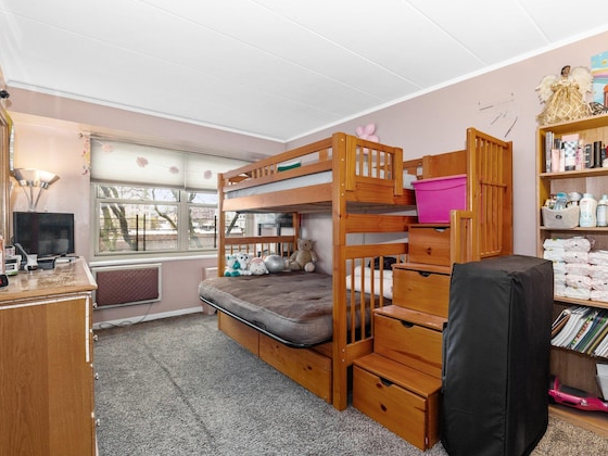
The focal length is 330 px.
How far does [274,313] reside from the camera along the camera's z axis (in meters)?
2.25

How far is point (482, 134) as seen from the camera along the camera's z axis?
2114 millimetres

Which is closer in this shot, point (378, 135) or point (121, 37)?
point (121, 37)

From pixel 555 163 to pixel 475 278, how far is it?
3.95 feet

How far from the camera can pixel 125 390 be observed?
7.67 feet

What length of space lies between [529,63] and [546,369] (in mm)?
2117

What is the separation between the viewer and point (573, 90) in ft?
6.71

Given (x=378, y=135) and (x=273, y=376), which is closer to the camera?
(x=273, y=376)

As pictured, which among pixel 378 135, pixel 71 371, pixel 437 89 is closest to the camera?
pixel 71 371

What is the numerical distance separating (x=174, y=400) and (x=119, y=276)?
6.69 ft

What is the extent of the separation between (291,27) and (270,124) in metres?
2.05

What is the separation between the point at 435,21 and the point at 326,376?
2350 millimetres

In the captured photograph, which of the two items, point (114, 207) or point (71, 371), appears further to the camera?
point (114, 207)

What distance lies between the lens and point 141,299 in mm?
3859

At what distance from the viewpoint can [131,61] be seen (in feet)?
8.59

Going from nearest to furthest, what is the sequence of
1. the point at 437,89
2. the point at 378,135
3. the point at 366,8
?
the point at 366,8
the point at 437,89
the point at 378,135

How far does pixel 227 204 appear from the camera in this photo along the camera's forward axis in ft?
11.8

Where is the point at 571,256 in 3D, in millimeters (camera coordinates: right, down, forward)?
(1660, 178, 1957)

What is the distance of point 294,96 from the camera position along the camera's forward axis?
128 inches

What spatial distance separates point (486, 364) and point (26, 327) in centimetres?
190

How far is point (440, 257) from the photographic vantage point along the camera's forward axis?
82.9 inches

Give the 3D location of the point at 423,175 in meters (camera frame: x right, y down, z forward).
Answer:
(1.04, -0.45, 2.77)

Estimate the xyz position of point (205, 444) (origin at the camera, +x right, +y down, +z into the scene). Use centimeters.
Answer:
(-51, 114, 175)
